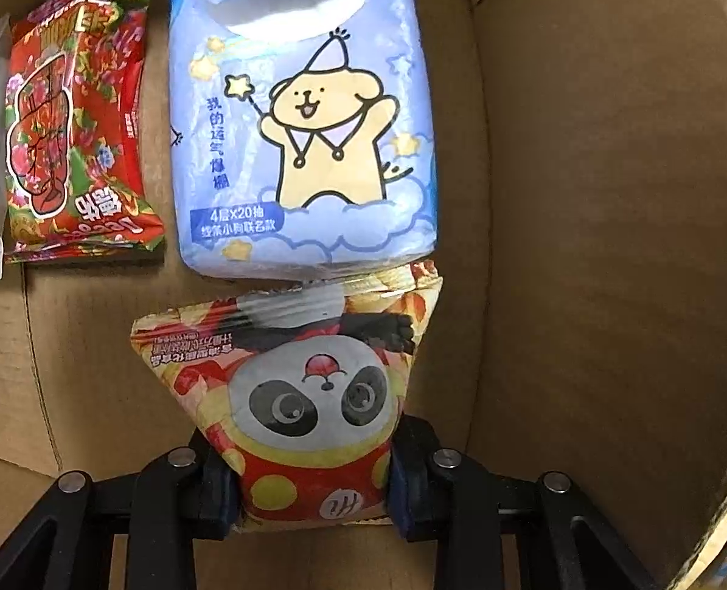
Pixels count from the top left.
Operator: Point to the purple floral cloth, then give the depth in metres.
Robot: Purple floral cloth not visible.
Operator: What is the direct line distance between the surface at (x=249, y=396) and the surface at (x=476, y=109) (metres)? Round it.
Robot: 0.13
Operator: What is the true 3D distance from the open cardboard box seen at (x=591, y=169) to the surface at (x=92, y=231) (metres)? Round it.
Robot: 0.16
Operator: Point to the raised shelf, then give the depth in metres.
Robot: Not in this picture.
